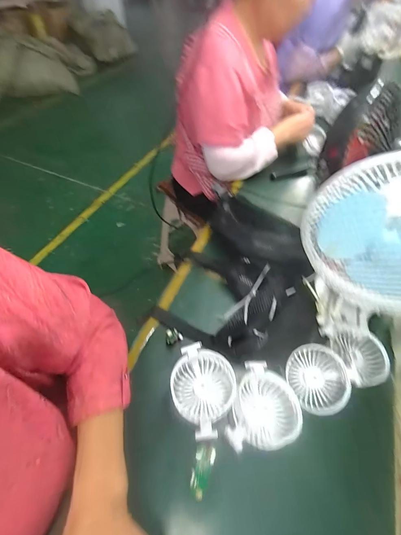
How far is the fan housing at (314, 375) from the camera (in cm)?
39.4
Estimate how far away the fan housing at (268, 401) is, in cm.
36.6
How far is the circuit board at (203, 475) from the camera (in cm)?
34.1
